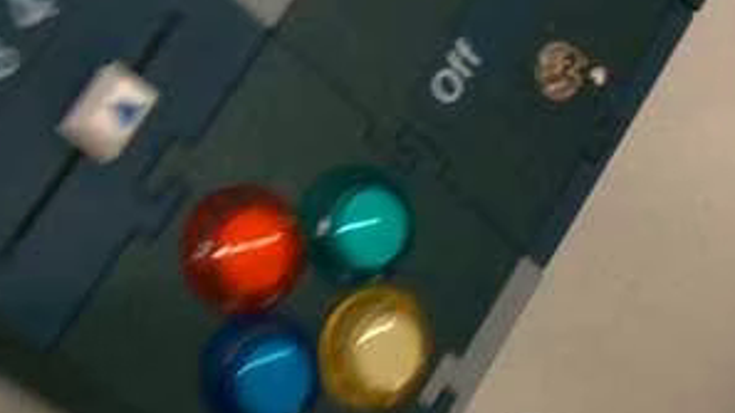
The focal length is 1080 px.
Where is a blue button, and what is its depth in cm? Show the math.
Position in the image: (261, 359)
Edges: (203, 379), (313, 363)
Span in pixels = sqrt((313 - 203)^2 + (379 - 363)^2) = 111 px
Physical span ≈ 2.8 cm
Depth = focal length * physical span / span in pixels = 1080 * 2.8 / 111 = 27.2 cm
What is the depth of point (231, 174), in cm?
27.1
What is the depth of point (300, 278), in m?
0.281
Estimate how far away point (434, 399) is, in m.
0.303
